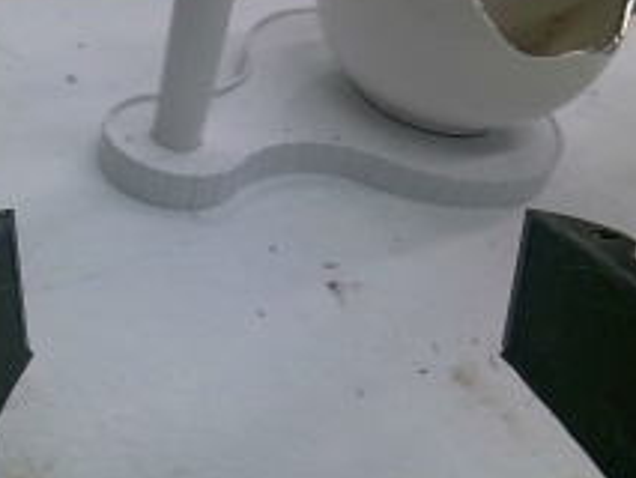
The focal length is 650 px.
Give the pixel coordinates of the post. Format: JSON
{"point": [204, 10]}
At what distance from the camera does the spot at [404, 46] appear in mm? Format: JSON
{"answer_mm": 270}
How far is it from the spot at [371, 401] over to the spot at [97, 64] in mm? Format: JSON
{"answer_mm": 204}
